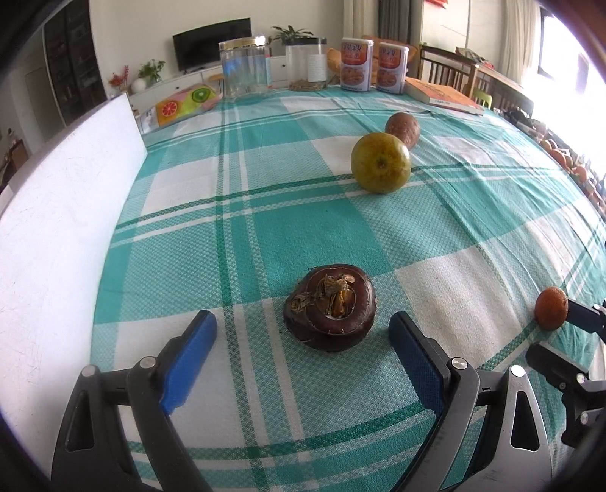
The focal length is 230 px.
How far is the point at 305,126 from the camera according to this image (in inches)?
10.28

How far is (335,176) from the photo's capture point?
19.2 centimetres

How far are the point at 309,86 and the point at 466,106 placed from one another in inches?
14.50

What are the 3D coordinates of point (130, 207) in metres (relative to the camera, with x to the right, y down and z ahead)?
(-0.167, -0.043, 0.183)

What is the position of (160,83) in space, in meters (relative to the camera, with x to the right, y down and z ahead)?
(-1.521, -1.821, 1.717)

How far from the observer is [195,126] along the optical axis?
0.30 metres

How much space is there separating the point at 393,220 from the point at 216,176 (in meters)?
0.16

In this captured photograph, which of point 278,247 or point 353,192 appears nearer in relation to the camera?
point 278,247

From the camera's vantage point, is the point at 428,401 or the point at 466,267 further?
the point at 466,267

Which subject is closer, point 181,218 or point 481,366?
point 481,366

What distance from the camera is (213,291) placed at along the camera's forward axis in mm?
128

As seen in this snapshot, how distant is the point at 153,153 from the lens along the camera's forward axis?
0.827ft

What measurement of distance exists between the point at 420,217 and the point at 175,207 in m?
0.20

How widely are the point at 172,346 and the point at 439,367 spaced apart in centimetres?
9.9

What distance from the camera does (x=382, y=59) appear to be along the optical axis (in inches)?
13.69

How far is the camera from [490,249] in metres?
0.14

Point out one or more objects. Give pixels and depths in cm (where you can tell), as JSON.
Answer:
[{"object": "dark brown fruit", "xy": [330, 307], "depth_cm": 9.8}, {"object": "white board", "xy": [57, 235]}]

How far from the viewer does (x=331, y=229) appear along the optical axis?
15.5 centimetres
